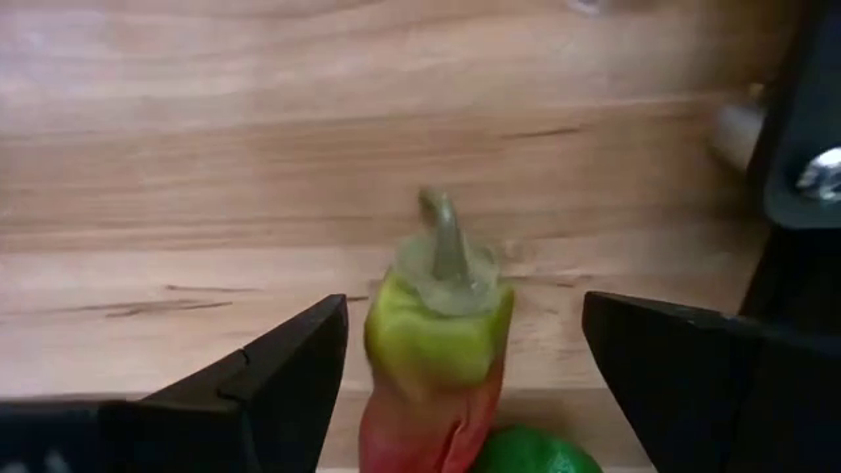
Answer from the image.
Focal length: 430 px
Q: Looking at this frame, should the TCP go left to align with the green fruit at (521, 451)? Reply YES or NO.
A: NO
